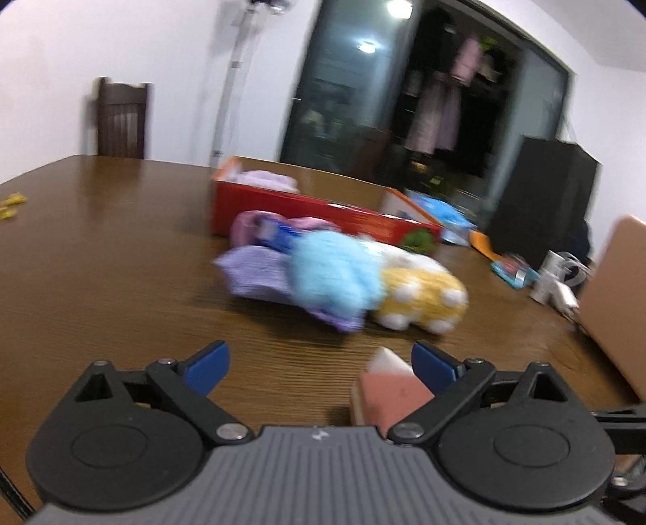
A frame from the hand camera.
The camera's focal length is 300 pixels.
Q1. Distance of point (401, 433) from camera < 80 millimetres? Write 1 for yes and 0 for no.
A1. 1

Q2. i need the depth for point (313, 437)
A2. around 59 millimetres

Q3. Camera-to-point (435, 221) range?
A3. around 436 millimetres

